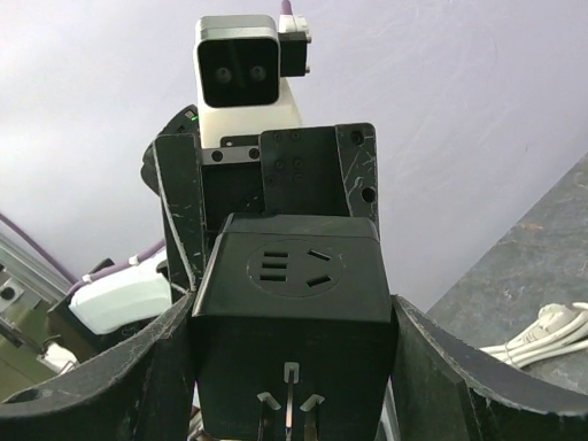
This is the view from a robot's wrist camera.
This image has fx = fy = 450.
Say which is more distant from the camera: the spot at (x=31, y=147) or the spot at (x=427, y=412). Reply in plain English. For the spot at (x=31, y=147) versus the spot at (x=427, y=412), the deeper object is the spot at (x=31, y=147).
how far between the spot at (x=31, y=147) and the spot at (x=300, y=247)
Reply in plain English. The 3D distance between the spot at (x=31, y=147) and the spot at (x=300, y=247) comes to 778 mm.
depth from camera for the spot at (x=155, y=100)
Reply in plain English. Measured from the camera, the spot at (x=155, y=100) is 746 mm away.
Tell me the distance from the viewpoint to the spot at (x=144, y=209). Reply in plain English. From the lens, the spot at (x=144, y=209) is about 787 mm away.
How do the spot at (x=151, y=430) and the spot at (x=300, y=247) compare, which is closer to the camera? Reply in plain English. When the spot at (x=151, y=430) and the spot at (x=300, y=247) are compared by distance to the camera, the closer is the spot at (x=151, y=430).
